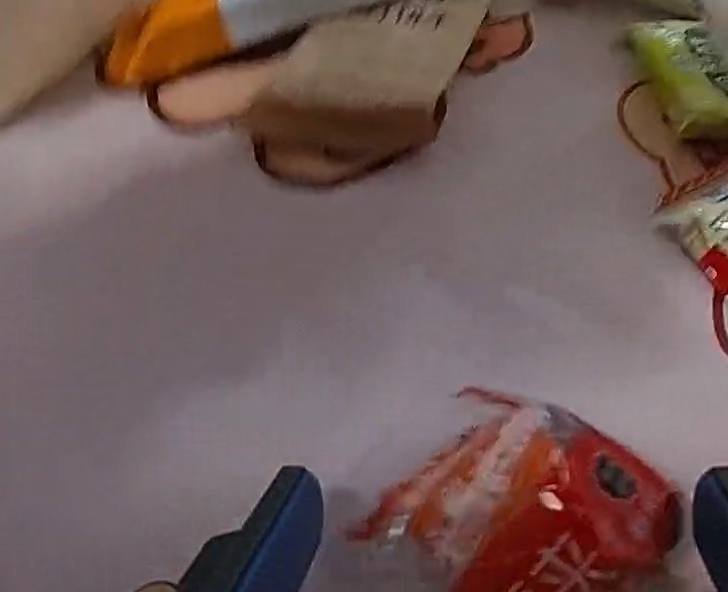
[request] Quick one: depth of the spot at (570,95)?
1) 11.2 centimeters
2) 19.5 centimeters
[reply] 2
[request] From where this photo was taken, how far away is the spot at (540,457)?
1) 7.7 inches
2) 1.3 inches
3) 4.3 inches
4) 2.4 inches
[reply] 3
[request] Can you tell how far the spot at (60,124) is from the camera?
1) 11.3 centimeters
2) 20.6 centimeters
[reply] 2
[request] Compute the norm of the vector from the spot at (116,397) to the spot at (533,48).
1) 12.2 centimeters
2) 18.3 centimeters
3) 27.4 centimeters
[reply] 2
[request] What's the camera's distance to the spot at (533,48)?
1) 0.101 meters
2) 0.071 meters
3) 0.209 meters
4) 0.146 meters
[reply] 3
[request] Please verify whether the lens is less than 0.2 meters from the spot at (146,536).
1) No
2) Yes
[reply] 2
